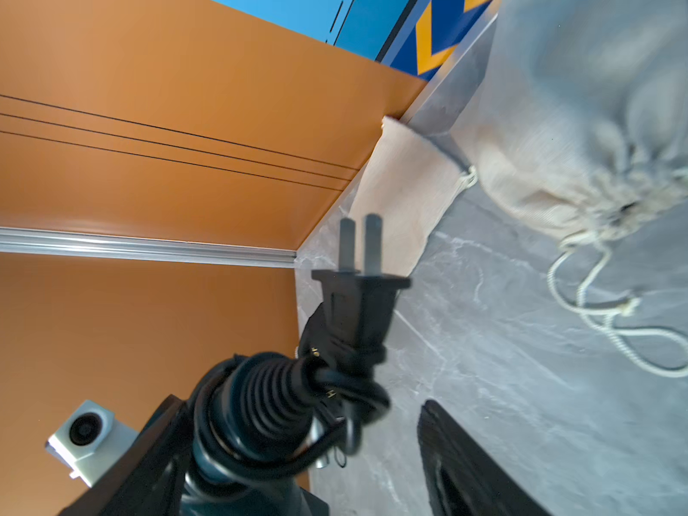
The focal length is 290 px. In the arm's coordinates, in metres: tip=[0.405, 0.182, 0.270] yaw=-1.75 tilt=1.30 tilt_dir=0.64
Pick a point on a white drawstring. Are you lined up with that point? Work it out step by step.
White drawstring: pixel (624, 308)
Spot straight below the gripper: (684, 379)
Gap right in the image ≈ -0.018 m
Gap up in the image ≈ 0.042 m
Image right, in the arm's axes = (cos(yaw), sin(yaw)) = (cos(-1.75), sin(-1.75)) = (-0.178, -0.984)
Image up, in the arm's axes = (-sin(yaw), cos(yaw)) = (0.984, -0.178)
Move = gap right × image right + gap up × image up = -0.018 × (-0.178, -0.984) + 0.042 × (0.984, -0.178) = (0.045, 0.010) m
New position = tip + move = (0.405, 0.182) + (0.045, 0.010) = (0.450, 0.192) m
Distance to move = √(0.045² + 0.010²) = 0.046 m
Lined up (within 0.02 m)? 0.046 ≥ 0.02, so no
